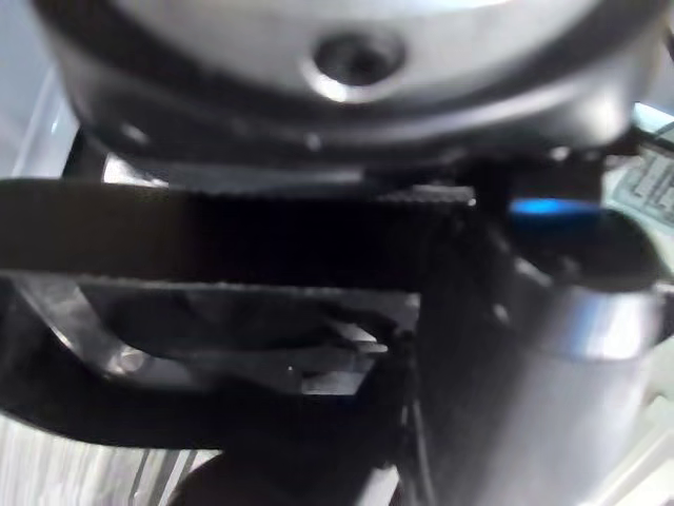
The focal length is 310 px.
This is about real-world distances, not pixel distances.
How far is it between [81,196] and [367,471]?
13.4 cm

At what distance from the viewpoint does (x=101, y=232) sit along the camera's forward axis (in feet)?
0.312

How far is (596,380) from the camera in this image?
45 millimetres

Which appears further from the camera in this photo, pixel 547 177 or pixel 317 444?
pixel 317 444

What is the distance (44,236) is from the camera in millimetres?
94

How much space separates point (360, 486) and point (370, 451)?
1.2cm

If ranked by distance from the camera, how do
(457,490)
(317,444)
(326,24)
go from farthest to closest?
(317,444), (457,490), (326,24)

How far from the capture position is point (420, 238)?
0.291 feet

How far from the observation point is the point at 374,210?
0.090 m

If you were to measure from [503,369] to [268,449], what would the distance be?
0.115 metres

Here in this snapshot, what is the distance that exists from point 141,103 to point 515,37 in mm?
55

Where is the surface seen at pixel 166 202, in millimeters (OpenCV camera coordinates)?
(-55, -21, 95)

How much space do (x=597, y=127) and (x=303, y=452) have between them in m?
0.137

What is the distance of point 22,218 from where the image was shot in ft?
0.310

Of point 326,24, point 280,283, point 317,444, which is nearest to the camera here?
point 326,24

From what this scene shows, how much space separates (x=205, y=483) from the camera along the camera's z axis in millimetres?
126

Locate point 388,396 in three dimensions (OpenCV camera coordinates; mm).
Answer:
(16, 52, 131)

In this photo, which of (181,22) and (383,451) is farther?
(383,451)

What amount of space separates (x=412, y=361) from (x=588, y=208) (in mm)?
48

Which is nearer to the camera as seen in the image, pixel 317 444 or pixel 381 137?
pixel 381 137

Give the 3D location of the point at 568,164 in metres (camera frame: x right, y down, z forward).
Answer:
(0.035, -0.017, 0.050)

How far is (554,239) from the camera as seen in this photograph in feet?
0.150

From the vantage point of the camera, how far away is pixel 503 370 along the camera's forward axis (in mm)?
50
